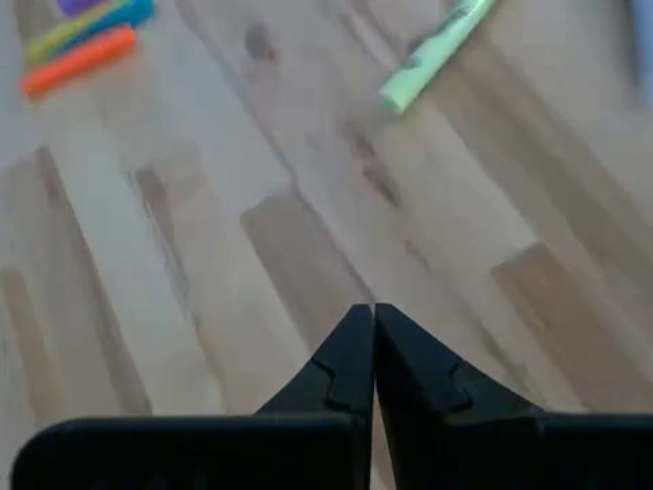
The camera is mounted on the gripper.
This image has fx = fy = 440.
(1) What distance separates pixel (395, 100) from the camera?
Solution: 25.6 centimetres
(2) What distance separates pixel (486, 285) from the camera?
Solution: 22.3 centimetres
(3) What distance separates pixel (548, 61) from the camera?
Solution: 25.4 centimetres
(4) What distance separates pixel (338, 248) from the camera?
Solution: 24.1 centimetres
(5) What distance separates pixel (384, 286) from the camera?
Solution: 23.1 centimetres
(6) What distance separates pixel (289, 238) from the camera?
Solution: 24.8 centimetres
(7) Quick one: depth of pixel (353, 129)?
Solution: 26.2 centimetres
